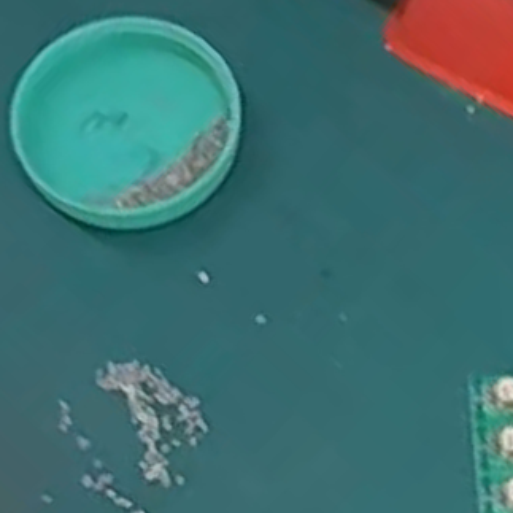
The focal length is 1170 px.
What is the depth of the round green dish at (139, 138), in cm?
35.0
